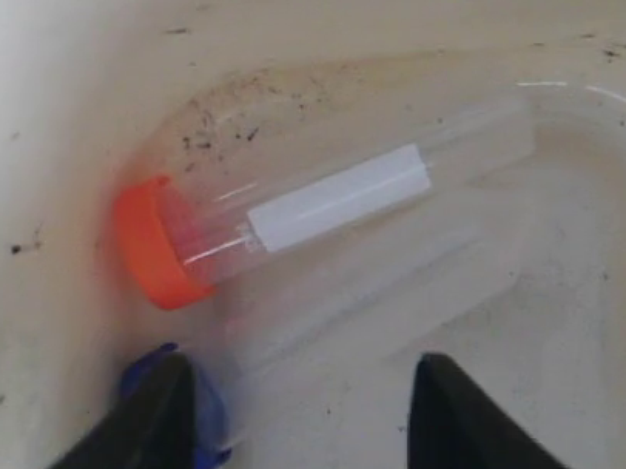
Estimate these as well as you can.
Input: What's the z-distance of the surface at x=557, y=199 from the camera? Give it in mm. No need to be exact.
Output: 193
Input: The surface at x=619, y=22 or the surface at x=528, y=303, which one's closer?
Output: surface at x=619, y=22
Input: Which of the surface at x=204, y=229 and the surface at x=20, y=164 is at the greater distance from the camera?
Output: surface at x=204, y=229
